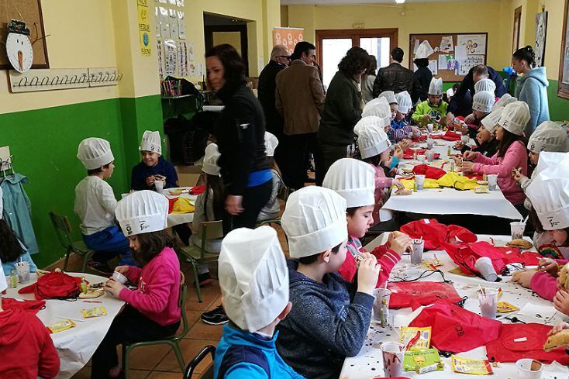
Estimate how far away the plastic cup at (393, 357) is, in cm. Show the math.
Endpoints: (391, 341), (395, 377)
Physical size: about 11.9 cm
Size in pixels = sqrt((395 - 391)^2 + (377 - 341)^2) = 36 px
Focal length: about 590 px
Depth = focal length * physical size / size in pixels = 590 * 11.9 / 36 = 195.0 cm
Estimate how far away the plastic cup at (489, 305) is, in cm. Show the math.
Endpoints: (488, 287), (486, 317)
Physical size: about 12.4 cm
Size in pixels = sqrt((488 - 486)^2 + (317 - 287)^2) = 30 px
Depth = focal length * physical size / size in pixels = 590 * 12.4 / 30 = 243.9 cm
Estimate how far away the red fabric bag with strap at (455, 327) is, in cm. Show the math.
Endpoints: (420, 310), (495, 339)
Physical size: about 31.0 cm
Size in pixels = sqrt((495 - 420)^2 + (339 - 310)^2) = 80 px
Depth = focal length * physical size / size in pixels = 590 * 31.0 / 80 = 228.6 cm
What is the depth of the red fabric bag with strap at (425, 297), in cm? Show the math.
Endpoints: (389, 298), (461, 298)
Physical size: about 32.0 cm
Size in pixels = 461 - 389 = 72 px
Depth = focal length * physical size / size in pixels = 590 * 32.0 / 72 = 262.2 cm
